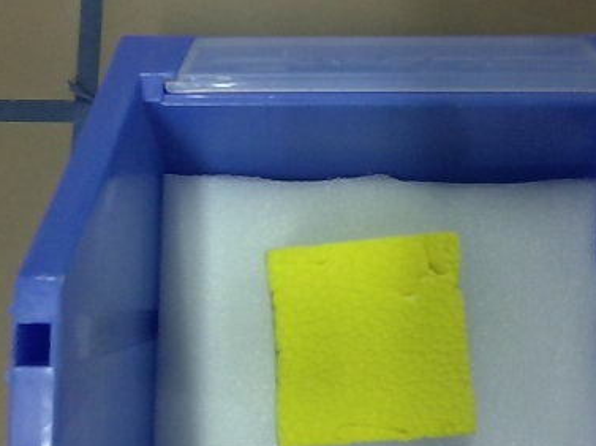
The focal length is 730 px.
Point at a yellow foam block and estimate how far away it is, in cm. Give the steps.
Location: (372, 340)
Opposite edges: (360, 241), (378, 440)
Apparent size = √((378 − 360)² + (440 − 241)²) = 200 px
Physical size ≈ 5.7 cm
Distance from the camera = focal length × physical size / apparent size = 730 × 5.7 / 200 = 20.8 cm
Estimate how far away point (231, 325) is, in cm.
27.1
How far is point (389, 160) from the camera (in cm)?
27.1
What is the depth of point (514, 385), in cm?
26.8
